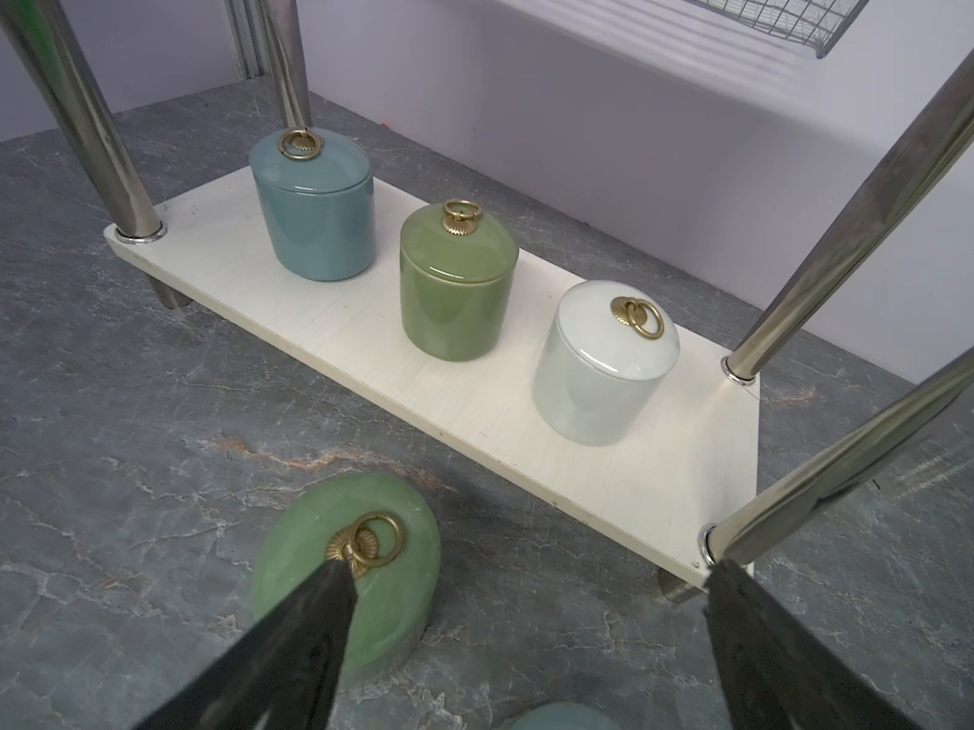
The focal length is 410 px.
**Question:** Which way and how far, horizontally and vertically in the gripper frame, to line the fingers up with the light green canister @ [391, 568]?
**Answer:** left by 6.0 centimeters and down by 7.5 centimeters

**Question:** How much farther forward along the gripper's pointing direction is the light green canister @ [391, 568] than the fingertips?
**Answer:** 6.2 centimeters

